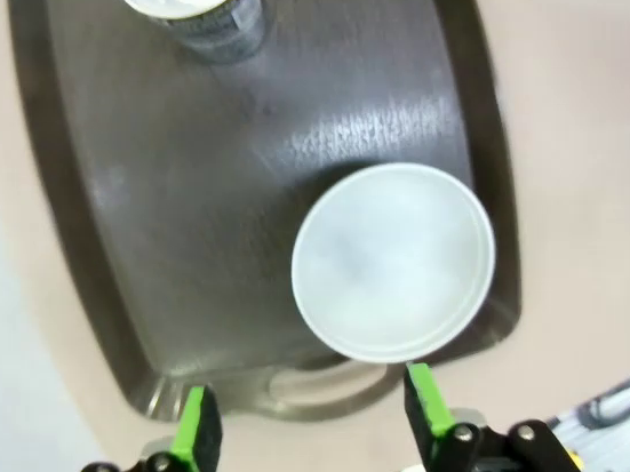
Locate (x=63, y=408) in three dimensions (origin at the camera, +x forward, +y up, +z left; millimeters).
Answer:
(266, -139, 197)

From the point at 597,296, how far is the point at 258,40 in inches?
12.57

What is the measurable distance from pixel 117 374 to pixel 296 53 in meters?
0.242

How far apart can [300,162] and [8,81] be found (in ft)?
0.635

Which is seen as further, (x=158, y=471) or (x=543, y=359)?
(x=543, y=359)

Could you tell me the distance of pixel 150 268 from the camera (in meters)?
0.243

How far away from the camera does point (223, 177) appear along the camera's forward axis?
9.19 inches

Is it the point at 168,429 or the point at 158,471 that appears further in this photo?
the point at 168,429

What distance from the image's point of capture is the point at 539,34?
224mm

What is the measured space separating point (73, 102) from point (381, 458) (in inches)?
14.51

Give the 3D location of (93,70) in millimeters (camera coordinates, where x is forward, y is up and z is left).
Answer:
(202, 96, 127)

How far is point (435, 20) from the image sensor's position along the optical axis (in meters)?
0.233

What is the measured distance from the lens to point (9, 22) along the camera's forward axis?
0.589ft

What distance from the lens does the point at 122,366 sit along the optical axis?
256 millimetres

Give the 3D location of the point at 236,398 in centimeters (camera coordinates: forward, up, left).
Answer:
(28.5, -11.9, 5.7)

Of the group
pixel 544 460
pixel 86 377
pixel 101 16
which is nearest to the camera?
pixel 544 460

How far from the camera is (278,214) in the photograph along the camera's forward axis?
0.820ft

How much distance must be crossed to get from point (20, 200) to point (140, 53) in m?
0.122

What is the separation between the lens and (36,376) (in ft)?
0.836

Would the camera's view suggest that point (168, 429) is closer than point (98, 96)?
No

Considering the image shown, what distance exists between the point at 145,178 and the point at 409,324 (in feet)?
0.577

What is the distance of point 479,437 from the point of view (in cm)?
9.3

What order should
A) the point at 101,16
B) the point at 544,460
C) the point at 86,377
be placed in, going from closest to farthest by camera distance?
the point at 544,460 < the point at 101,16 < the point at 86,377
